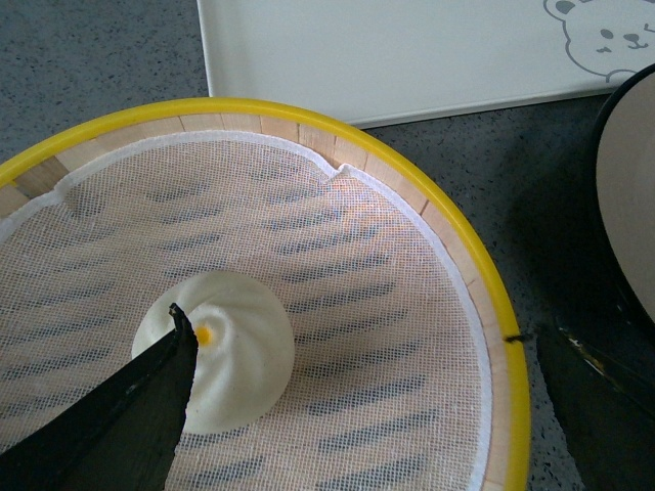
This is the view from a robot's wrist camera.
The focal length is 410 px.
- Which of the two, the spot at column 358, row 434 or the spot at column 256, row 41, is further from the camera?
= spot at column 256, row 41
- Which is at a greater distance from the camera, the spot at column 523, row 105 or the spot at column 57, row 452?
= spot at column 523, row 105
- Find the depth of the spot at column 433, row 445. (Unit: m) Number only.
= 0.146
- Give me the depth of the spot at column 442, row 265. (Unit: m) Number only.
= 0.165
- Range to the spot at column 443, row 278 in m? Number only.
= 0.166
